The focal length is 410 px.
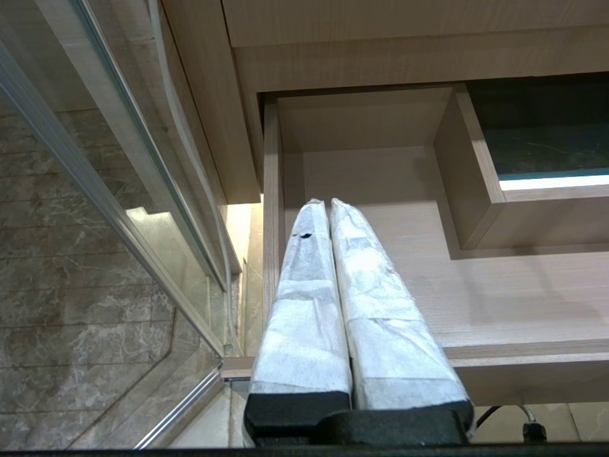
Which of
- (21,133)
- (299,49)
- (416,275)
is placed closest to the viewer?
(299,49)

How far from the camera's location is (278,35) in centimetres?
45.3

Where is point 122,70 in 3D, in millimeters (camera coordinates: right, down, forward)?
(-168, -146, 378)

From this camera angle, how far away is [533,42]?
489 millimetres

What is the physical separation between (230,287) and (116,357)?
0.24 m

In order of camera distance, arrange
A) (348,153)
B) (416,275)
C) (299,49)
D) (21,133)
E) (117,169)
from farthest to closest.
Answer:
(21,133)
(348,153)
(416,275)
(299,49)
(117,169)

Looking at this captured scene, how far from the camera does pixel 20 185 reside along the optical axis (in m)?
0.94

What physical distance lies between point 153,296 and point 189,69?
1.565 feet

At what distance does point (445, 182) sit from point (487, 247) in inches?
4.54

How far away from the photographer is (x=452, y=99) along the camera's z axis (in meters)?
0.59

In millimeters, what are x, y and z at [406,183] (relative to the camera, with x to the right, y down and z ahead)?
(158, -69, 648)

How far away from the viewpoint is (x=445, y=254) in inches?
23.00

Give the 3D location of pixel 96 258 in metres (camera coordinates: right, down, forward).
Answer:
(-0.429, 0.063, 0.837)

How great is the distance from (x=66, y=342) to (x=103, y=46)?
0.60 m

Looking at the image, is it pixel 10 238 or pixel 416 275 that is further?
pixel 10 238

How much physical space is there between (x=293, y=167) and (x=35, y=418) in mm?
599

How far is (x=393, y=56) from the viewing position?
493mm

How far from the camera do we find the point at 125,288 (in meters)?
0.80

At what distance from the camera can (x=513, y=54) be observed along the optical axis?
0.50 meters

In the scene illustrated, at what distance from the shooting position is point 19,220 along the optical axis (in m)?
0.89

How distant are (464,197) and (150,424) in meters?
0.60

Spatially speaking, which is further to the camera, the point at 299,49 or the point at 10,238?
the point at 10,238

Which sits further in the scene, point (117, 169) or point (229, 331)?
point (229, 331)
